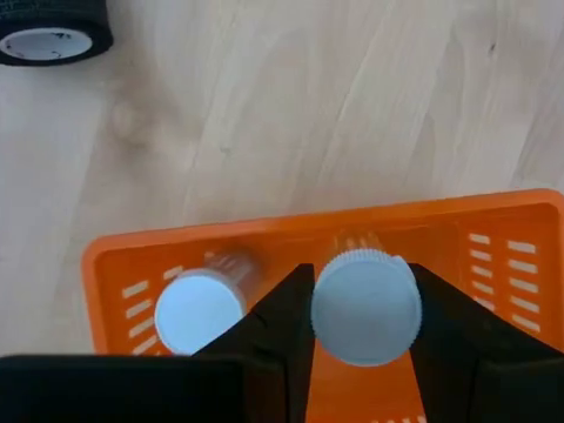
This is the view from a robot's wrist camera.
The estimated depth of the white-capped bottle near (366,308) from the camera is 81 mm.
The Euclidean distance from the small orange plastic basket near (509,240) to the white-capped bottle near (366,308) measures 86 mm.
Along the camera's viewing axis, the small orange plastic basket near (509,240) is 134 mm out.
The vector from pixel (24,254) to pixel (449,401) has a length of 187 mm.
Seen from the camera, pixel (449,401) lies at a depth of 67 mm.
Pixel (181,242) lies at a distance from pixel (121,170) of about 73 mm.
